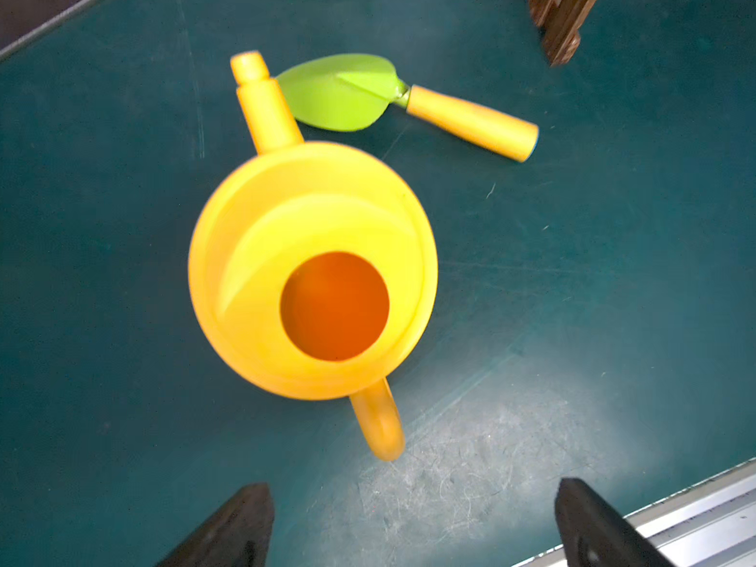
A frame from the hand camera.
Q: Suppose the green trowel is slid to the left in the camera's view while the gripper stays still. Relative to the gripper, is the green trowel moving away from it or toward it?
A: Away from it.
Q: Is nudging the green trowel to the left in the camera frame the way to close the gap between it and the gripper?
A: No.
